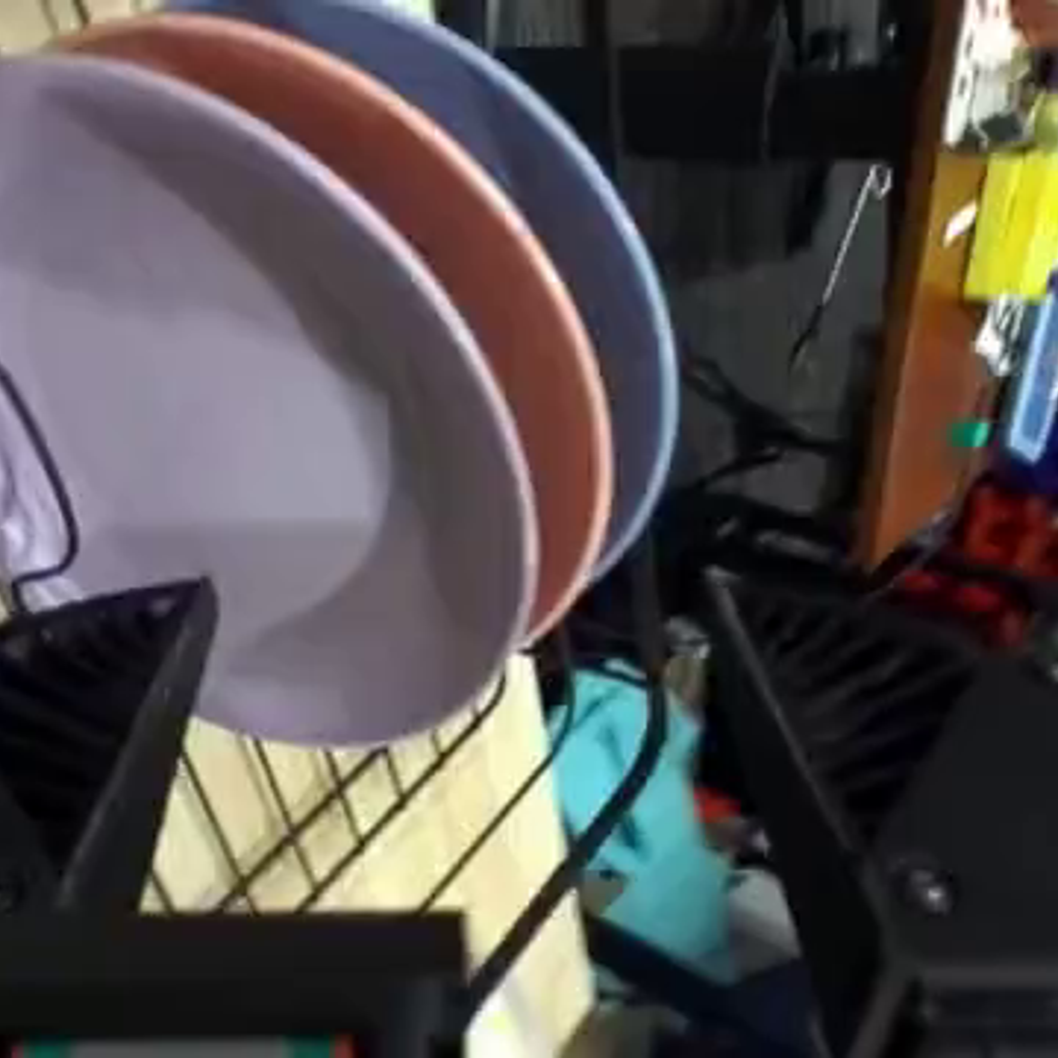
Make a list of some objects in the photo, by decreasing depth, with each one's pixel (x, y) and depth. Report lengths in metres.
- blue plate: [542, 166], 0.223 m
- orange plate: [530, 330], 0.211 m

